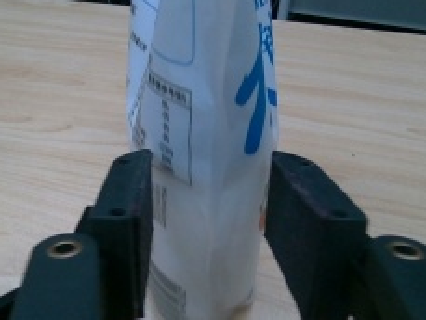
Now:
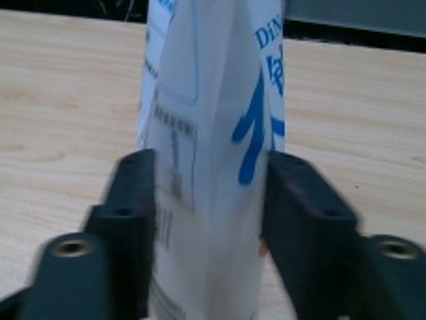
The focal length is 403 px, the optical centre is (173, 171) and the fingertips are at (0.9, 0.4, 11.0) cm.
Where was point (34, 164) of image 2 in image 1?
[42, 134]
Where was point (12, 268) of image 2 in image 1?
[21, 226]
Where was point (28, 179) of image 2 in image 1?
[36, 147]
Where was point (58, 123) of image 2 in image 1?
[65, 97]
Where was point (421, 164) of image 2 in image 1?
[416, 135]
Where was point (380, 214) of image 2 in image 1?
[374, 180]
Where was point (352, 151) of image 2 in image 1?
[349, 123]
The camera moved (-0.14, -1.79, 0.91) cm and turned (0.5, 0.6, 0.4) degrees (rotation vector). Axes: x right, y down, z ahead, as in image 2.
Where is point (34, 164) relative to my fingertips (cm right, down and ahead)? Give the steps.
Match in image 1: (42, 134)
Lens distortion: small
Corrected for the turn = (42, 134) rotated by (-0.5, -0.6, -0.4) degrees = (37, 138)
Disparity in y = 138 - 164 = -26 px
Pixels from centre = 138 - 171 = -33 px
Depth = (focal length · move down - pixels from centre · move ahead) / disparity = (403 · (-1.79) - (-33) · 0.91) / (-26) = (-721.37 - (-30.03)) / (-26) = -691.34 / (-26) = 26.6 cm
Right of the camera = (x - centre x) · depth / focal length = (34 - 173) · 26.6 / 403 = -9.2 cm
Down from the camera = (y - centre y) · depth / focal length = (164 - 171) · 26.6 / 403 = -0.5 cm
From the fingertips = (right, down, depth) - fingertips = (-9.2, -0.5, 26.6) - (0.9, 0.4, 11.0) = (-10.1, -0.9, 15.6) cm
Would the fingertips close on that exact spot? no
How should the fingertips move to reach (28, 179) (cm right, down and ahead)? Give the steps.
Match in image 1: (36, 147)
Lens distortion: small
Corrected for the turn = (36, 147) rotated by (-0.5, -0.6, -0.4) degrees = (31, 151)
Disparity in y = 151 - 179 = -28 px
Pixels from centre = 151 - 171 = -20 px
Depth = (focal length · move down - pixels from centre · move ahead) / disparity = (403 · (-1.79) - (-20) · 0.91) / (-28) = (-721.37 - (-18.2)) / (-28) = -703.17 / (-28) = 25.1 cm
Right of the camera = (x - centre x) · depth / focal length = (28 - 173) · 25.1 / 403 = -9.0 cm
Down from the camera = (y - centre y) · depth / focal length = (179 - 171) · 25.1 / 403 = 0.5 cm
From the fingertips = (right, down, depth) - fingertips = (-9.0, 0.5, 25.1) - (0.9, 0.4, 11.0) = (-9.9, 0.1, 14.1) cm
Would the fingertips close on that exact spot? no
